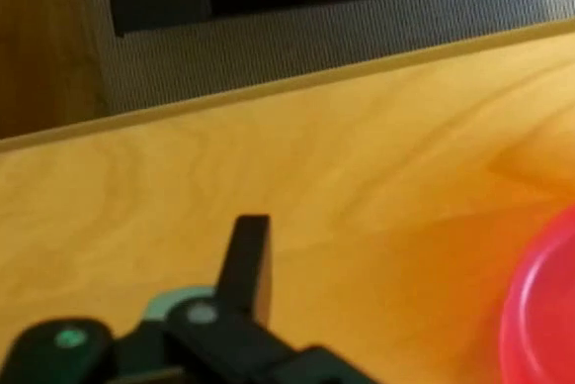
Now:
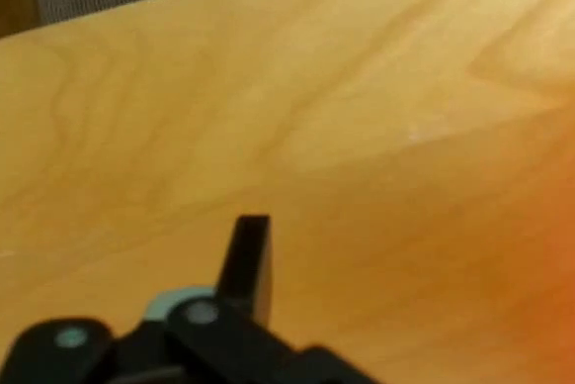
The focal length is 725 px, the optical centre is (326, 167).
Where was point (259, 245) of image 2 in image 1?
on the gripper
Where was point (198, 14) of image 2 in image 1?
[293, 114]
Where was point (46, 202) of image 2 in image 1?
[182, 245]
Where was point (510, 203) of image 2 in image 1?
[510, 265]
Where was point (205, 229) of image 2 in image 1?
[294, 270]
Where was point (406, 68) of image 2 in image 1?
[443, 164]
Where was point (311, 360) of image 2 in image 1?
on the gripper
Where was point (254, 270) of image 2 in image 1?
on the gripper
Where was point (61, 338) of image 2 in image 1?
on the gripper
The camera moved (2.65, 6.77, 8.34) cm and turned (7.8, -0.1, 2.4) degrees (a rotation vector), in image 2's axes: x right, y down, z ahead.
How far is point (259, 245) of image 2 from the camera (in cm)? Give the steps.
Match in image 1: it moves with the camera, so can't triangulate
Depth: about 14.2 cm
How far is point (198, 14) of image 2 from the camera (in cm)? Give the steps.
Match in image 1: (293, 114)
Lens distortion: small
Without the rotation = (293, 114) rotated by (-7.8, 0.1, -2.4) degrees = (294, 214)
Disparity in y = 214 - 14 = 200 px
Pixels from centre = 214 - 167 = 47 px
Depth = (focal length * move down - pixels from centre * move ahead) / disparity = (725 * 6.77 - 47 * 8.34) / 200 = (4908.25 - 391.98) / 200 = 4516.27 / 200 = 22.6 cm
